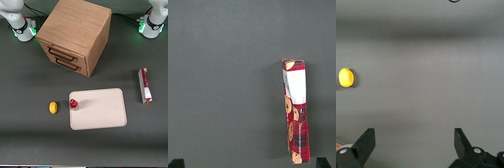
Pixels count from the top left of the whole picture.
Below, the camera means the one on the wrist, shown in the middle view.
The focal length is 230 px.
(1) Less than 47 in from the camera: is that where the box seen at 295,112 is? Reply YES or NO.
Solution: YES.
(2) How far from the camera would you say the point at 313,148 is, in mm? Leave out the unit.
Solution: 582
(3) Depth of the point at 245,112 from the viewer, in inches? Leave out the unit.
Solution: 23.1
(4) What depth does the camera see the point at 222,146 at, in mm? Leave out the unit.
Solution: 606
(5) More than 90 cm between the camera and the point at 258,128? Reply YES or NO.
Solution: NO.
